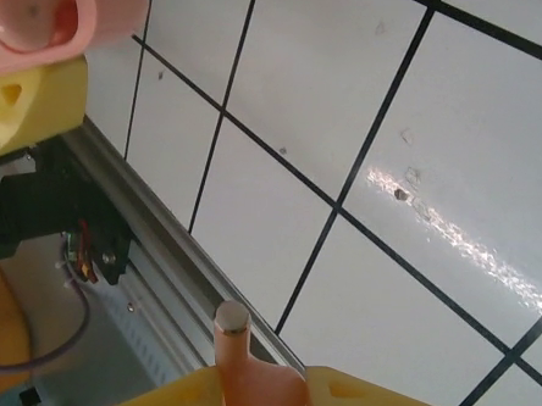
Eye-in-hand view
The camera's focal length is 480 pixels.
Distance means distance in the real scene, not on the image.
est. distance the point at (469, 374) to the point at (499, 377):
13 mm
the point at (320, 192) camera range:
249 mm
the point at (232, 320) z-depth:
90 mm
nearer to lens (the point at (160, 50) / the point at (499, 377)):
the point at (499, 377)
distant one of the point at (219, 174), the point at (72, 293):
the point at (72, 293)
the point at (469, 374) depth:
206 mm
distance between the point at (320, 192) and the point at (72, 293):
413 mm
